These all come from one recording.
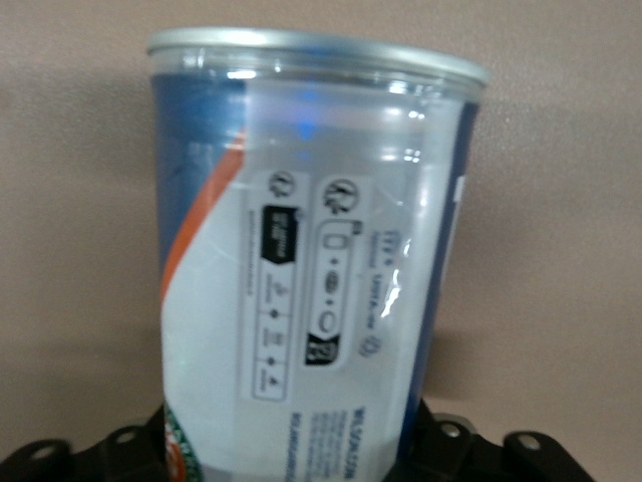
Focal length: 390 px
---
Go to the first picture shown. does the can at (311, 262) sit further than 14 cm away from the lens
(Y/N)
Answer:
N
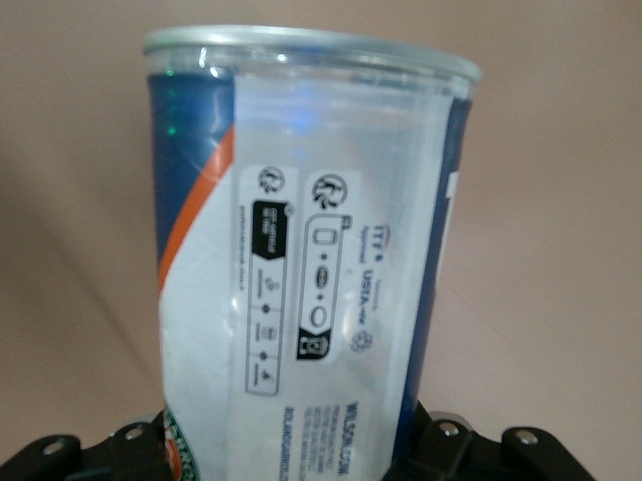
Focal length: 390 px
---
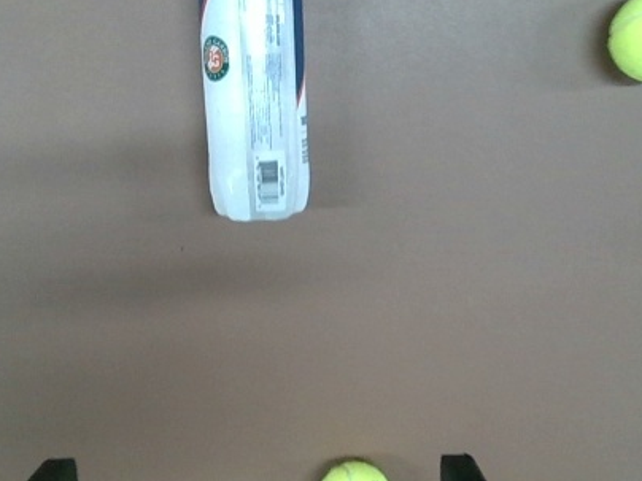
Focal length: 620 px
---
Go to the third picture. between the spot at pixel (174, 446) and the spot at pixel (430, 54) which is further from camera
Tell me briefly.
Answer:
The spot at pixel (174, 446) is deeper.
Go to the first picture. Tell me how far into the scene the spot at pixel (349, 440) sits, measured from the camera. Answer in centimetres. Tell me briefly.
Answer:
It's roughly 9.7 cm from the lens.
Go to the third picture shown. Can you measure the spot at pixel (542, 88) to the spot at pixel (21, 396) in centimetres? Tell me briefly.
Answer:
roughly 52.5 cm
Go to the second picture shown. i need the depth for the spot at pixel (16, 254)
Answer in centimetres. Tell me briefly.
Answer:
28.2 cm.
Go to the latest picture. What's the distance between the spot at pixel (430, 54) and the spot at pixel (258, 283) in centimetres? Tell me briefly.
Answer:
About 23.3 cm apart.
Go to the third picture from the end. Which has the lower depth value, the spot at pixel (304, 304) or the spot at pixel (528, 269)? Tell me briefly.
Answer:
The spot at pixel (304, 304) is closest.
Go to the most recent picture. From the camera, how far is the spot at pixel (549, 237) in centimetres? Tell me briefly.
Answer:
Close to 52.2 cm.
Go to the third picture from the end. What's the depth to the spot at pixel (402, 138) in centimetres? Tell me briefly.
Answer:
Maybe 8.4 cm.
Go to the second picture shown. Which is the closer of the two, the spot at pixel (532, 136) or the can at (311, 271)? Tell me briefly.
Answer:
The nearer one is the can at (311, 271).
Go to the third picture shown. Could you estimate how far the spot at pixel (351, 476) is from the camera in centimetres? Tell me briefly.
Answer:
About 54.4 cm from the camera.
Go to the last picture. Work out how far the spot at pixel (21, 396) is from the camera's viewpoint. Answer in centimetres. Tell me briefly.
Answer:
Roughly 55.4 cm from the viewpoint.
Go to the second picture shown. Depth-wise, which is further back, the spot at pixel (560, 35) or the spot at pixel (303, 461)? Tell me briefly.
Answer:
Probably the spot at pixel (560, 35).
